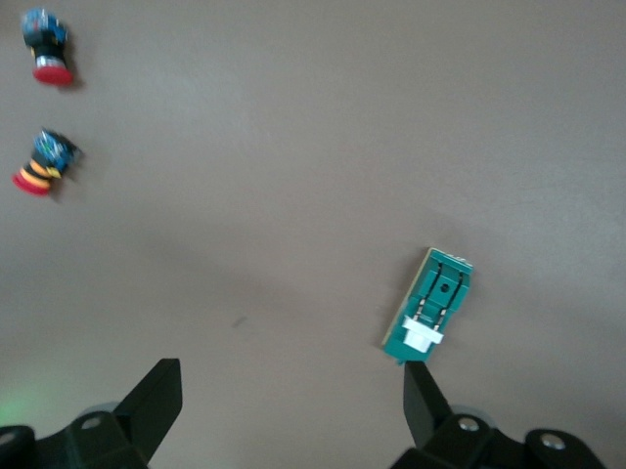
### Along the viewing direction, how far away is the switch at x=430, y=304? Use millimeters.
371 mm

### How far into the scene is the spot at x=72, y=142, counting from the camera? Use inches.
18.1 in

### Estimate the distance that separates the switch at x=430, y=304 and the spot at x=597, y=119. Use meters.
0.247 m

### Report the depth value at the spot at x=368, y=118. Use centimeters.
40.6 cm

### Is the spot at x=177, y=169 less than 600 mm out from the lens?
yes

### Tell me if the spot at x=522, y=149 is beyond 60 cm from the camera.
no

